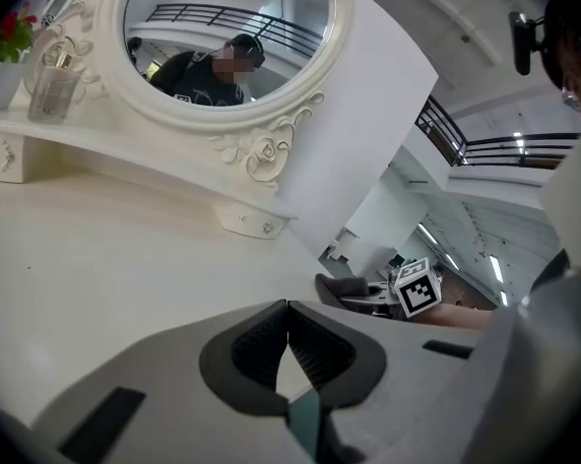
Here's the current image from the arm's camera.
### Report the point-to-point distance between the spot at x=387, y=202 and the spot at x=207, y=305. In mm, please.
3930 millimeters

### Is the spot at x=183, y=121 farther from the camera than the spot at x=248, y=312, or is it the other way around?
the spot at x=183, y=121

### Kindly provide the distance between the spot at x=409, y=186 and the spot at x=183, y=121. In mm, please.
4243 millimeters

### Between the spot at x=229, y=267 and the spot at x=248, y=312, what's the distance (mm)?
166 millimeters

### How much extra distance from the camera does the spot at x=229, y=267 have compared with the spot at x=207, y=305 (mm)?
76 millimeters

### Distance from camera: which is greater, the spot at x=296, y=102 or the spot at x=409, y=186?
the spot at x=409, y=186

### Depth to the spot at x=387, y=202, please. In mm, please.
3213 millimeters

